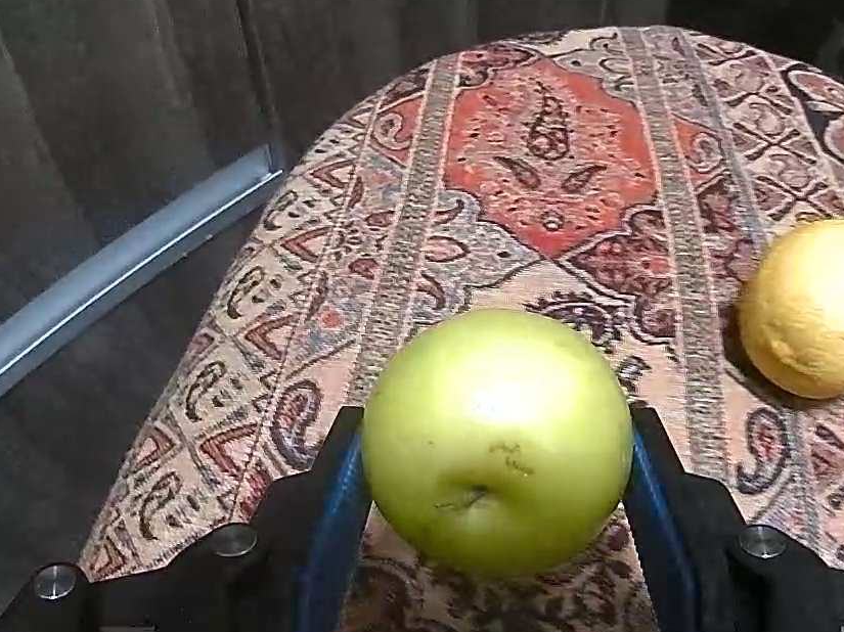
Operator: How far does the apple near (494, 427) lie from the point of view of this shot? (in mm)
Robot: 90 millimetres.
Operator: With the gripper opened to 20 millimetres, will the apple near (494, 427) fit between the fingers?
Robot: Nope.
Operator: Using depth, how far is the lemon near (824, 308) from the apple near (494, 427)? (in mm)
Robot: 115 millimetres.
